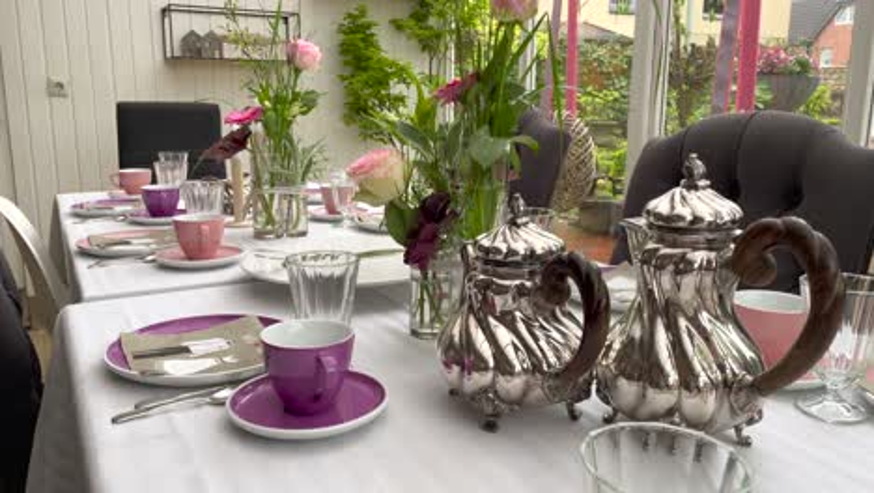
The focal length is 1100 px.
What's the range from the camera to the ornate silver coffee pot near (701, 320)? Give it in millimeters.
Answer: Approx. 976 millimeters.
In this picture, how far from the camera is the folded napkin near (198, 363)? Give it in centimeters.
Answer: Approx. 114.5 centimeters.
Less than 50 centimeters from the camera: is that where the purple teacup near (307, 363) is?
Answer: No.
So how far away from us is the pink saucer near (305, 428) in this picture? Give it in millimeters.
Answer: Approx. 984 millimeters.
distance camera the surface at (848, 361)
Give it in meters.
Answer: Approx. 1.043 meters.
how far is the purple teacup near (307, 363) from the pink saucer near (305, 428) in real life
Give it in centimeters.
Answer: Approx. 5.8 centimeters.
